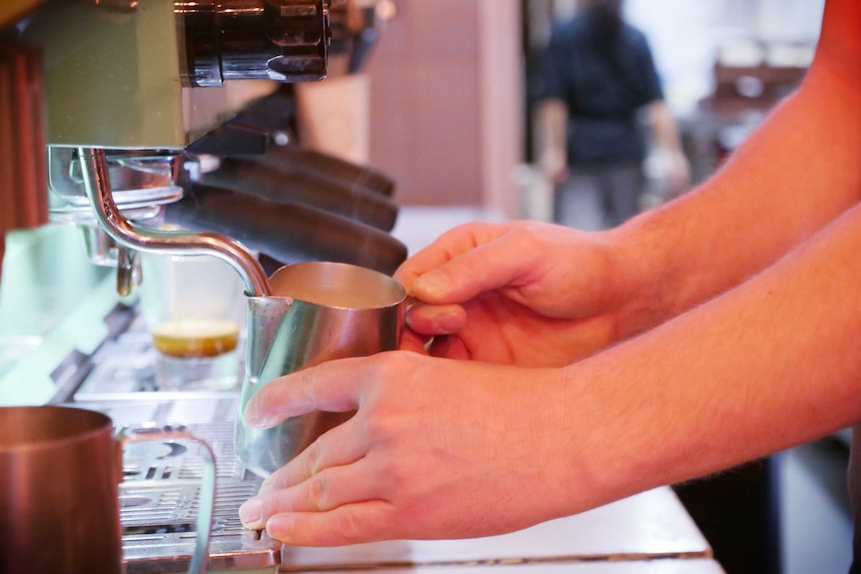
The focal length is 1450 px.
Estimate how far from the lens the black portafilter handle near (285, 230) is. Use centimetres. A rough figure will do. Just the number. 79
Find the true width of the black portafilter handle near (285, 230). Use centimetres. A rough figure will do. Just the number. 3
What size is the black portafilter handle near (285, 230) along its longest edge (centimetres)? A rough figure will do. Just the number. 13
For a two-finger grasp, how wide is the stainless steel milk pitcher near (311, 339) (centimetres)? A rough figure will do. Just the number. 7
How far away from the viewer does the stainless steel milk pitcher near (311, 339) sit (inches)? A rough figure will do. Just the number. 27
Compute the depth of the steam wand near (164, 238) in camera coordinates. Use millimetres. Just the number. 684
